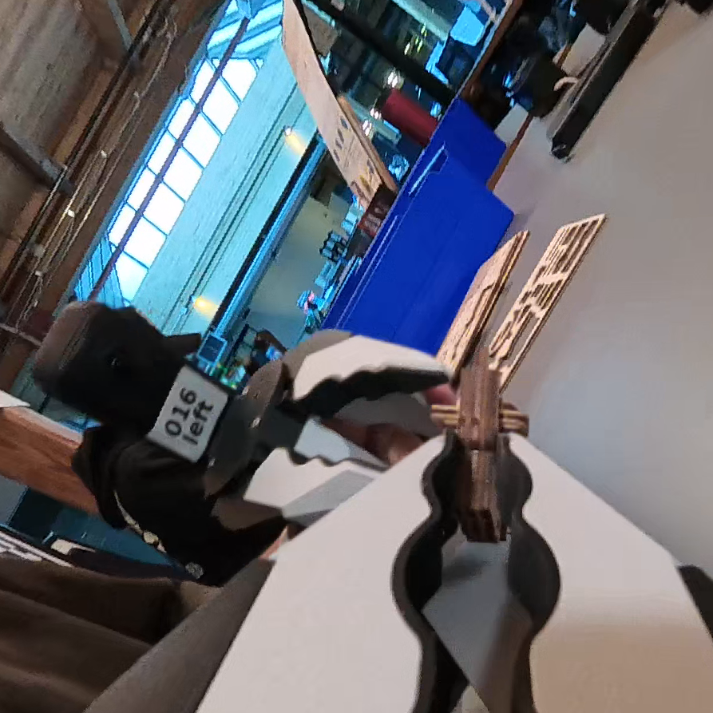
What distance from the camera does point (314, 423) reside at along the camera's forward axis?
309 millimetres

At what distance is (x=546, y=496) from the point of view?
10.3 cm

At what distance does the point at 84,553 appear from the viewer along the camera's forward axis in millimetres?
1197

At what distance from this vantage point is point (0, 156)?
19.147 ft

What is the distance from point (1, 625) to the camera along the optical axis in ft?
1.223

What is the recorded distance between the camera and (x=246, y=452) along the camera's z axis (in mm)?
300
